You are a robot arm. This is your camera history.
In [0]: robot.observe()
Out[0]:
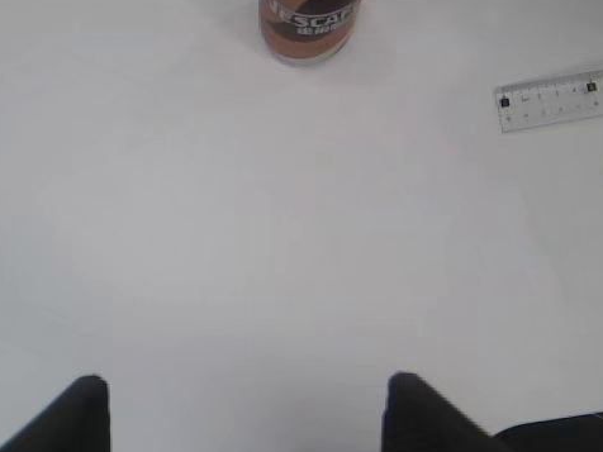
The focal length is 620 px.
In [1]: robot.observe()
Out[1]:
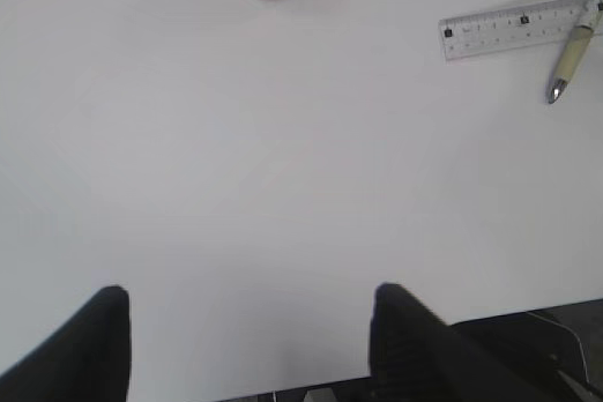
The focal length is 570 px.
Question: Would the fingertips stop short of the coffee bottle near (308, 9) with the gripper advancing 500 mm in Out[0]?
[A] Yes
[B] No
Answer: [B]

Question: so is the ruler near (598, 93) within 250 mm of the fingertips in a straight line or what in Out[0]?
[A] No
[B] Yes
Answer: [A]

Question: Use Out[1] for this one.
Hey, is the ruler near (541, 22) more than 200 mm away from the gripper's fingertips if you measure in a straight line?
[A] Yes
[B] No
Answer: [A]

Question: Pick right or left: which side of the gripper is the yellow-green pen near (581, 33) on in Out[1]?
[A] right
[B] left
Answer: [A]

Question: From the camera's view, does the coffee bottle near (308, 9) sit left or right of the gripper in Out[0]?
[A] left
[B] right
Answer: [B]

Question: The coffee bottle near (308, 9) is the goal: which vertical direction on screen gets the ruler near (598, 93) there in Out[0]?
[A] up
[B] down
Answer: [A]

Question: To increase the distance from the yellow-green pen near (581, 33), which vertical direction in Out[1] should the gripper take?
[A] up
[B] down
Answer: [B]

